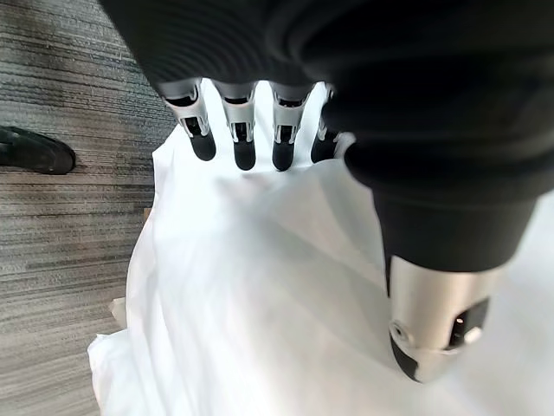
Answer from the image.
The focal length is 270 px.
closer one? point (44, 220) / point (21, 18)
Comparing point (44, 220) with point (21, 18), the nearer to the camera is point (21, 18).
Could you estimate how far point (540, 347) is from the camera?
The camera is separated from point (540, 347) by 3.1 inches.
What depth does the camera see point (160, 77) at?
Point (160, 77) lies at roughly 3.1 inches from the camera.
